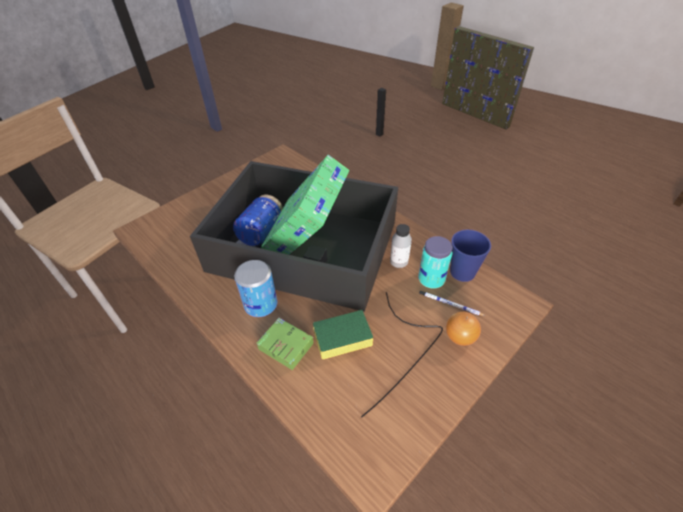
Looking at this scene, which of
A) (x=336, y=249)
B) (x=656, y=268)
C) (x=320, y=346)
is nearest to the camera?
(x=320, y=346)

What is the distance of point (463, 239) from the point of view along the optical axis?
95.2 centimetres

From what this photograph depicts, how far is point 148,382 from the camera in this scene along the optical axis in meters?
1.725

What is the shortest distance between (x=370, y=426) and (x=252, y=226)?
514 mm

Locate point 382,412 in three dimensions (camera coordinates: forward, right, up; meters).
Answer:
(0.755, 0.075, -0.285)

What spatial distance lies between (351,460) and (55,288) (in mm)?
2008

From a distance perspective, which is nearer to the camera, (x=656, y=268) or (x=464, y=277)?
(x=464, y=277)

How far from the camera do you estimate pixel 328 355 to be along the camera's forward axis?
82.4 cm

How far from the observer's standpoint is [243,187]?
3.532 feet

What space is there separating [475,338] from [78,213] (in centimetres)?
171.2

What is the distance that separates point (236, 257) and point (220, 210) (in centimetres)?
14.9

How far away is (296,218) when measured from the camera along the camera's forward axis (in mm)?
849

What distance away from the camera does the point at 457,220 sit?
2374 mm

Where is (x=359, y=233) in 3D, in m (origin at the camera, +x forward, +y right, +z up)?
(1.074, 0.047, 0.059)

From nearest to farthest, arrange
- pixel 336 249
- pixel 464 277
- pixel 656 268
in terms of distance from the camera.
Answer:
pixel 464 277 → pixel 336 249 → pixel 656 268

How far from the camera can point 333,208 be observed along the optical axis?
44.07 inches

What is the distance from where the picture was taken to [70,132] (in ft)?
5.703

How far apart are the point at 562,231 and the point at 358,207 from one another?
1.685 m

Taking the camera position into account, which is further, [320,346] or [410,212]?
[410,212]

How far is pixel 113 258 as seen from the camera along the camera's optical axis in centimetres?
221.5

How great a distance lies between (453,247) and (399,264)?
14.1cm

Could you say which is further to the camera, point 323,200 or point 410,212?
point 410,212

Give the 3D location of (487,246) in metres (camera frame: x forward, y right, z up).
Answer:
(0.919, 0.322, 0.022)
